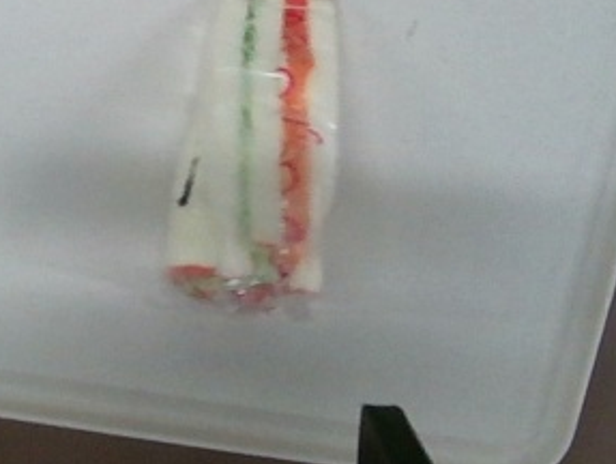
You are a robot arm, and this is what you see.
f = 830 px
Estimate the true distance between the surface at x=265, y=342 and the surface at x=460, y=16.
Roughly 176 millimetres
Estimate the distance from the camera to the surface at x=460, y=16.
Roughly 380 millimetres
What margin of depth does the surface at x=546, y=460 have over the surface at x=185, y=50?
Roughly 87 millimetres
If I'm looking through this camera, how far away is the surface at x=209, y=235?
Roughly 369 millimetres
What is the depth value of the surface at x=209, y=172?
Roughly 361 millimetres
